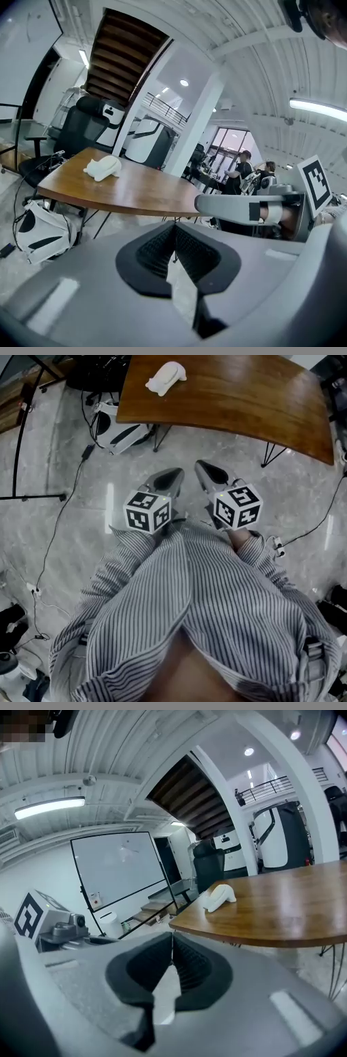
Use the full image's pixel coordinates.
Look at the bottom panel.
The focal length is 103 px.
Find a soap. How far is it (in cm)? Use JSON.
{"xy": [218, 897], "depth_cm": 42.1}
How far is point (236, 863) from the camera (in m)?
1.78
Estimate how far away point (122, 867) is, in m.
1.25
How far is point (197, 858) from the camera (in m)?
1.32
